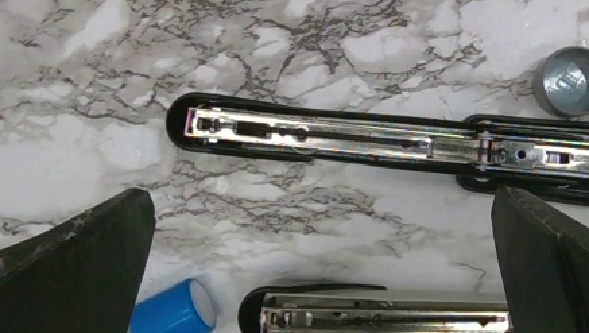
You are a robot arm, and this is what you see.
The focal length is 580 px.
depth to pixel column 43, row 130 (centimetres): 30.8
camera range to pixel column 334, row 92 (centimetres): 28.5
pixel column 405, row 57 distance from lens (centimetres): 28.0
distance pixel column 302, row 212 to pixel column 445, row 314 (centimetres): 8.3
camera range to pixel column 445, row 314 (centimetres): 25.3
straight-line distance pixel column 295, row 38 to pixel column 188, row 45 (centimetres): 5.5
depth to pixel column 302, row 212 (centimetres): 28.9
